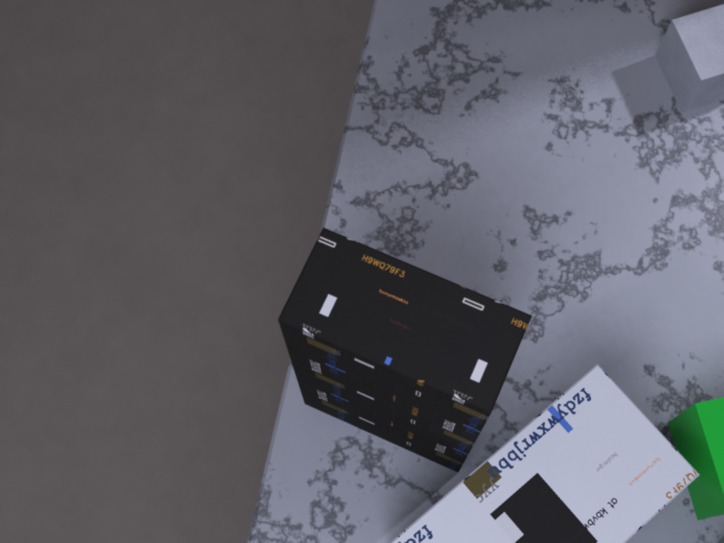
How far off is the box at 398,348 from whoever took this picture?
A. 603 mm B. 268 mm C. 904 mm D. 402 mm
D.
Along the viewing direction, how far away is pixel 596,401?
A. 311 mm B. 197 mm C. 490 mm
C.
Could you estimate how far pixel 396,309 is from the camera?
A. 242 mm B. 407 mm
B.
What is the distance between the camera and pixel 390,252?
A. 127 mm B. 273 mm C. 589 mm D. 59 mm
C.
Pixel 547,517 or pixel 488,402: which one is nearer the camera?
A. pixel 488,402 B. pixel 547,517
A.
